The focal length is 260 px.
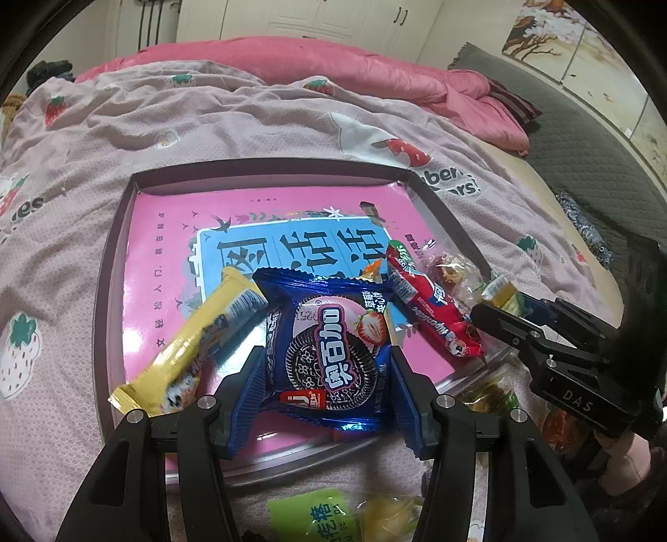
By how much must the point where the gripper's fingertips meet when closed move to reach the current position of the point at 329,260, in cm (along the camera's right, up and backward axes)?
(0.1, 5.4, -6.6)

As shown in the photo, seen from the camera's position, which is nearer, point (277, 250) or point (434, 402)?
point (434, 402)

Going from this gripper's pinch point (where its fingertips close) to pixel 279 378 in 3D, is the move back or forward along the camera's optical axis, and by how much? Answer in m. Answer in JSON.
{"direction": "back", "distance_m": 0.031}

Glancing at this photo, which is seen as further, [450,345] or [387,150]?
[387,150]

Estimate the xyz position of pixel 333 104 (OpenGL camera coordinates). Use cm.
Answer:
(0.8, 30.2, -35.3)

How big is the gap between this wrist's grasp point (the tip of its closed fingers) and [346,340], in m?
0.033

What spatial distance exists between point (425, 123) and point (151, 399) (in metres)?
0.612

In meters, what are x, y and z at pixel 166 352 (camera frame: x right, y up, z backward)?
(-0.076, -0.032, -0.101)

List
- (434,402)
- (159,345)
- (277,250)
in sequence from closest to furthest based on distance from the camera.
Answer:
(434,402) → (159,345) → (277,250)

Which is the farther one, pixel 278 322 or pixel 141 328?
pixel 141 328

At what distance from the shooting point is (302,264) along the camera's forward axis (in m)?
0.188

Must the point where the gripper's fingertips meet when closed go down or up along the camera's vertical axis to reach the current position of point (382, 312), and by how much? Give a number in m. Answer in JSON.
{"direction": "up", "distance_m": 0.024}

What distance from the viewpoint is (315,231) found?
0.211 metres

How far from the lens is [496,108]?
3.061 feet

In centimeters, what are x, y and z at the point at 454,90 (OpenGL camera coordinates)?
(52.4, 81.4, -74.5)

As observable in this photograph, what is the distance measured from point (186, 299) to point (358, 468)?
14.8cm

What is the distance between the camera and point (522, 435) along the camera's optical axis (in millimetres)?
51

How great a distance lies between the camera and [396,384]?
0.095 meters

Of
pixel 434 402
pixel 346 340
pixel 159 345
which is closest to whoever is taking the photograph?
pixel 434 402

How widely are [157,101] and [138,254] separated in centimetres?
29.6

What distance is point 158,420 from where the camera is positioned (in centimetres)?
6.5

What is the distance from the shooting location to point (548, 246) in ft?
1.067

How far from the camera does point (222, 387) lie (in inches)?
3.31

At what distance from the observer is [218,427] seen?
0.218ft

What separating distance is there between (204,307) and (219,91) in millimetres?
399

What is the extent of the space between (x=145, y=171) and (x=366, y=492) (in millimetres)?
285

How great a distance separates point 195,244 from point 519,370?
0.979ft
